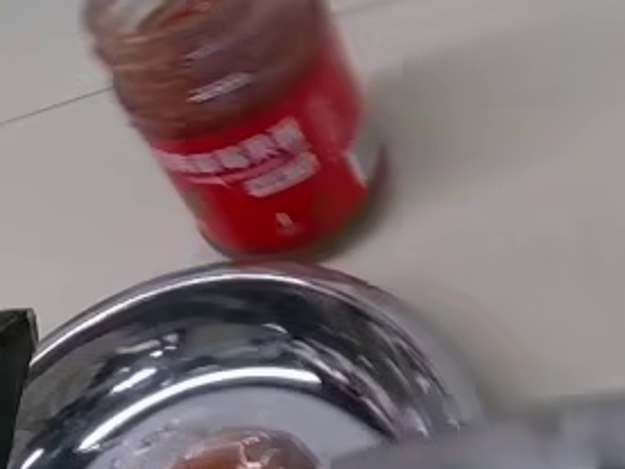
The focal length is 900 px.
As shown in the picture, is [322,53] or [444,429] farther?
[322,53]

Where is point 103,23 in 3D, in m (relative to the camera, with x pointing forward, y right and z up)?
(0.214, -0.051, 0.051)

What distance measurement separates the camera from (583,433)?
0.18 metres

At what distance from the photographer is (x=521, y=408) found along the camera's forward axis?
0.640ft

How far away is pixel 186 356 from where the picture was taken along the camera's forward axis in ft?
0.75

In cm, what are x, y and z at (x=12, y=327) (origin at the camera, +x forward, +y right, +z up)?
(9.5, -3.3, -1.0)

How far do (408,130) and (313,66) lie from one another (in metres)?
0.06

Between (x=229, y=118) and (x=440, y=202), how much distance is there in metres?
0.07

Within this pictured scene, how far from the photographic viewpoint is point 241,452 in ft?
0.68

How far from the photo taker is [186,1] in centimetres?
20.6

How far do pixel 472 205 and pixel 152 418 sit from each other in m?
0.10

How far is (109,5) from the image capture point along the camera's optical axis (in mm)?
219

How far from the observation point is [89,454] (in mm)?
225

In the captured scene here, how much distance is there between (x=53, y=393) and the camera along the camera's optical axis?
0.755 feet

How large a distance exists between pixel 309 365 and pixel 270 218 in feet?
0.15

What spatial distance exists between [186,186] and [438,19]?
11.8 cm

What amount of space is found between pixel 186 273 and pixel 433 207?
0.07m

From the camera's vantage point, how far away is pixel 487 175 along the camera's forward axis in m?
0.25

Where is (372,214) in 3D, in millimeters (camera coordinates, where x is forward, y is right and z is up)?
(254, 17, 6)
